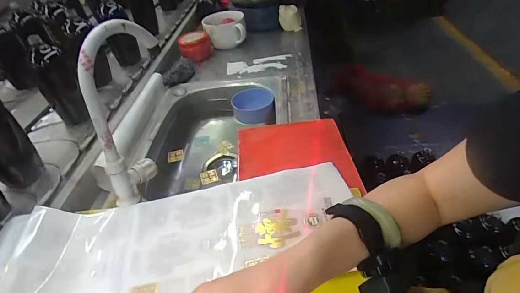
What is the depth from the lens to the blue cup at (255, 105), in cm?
81.3
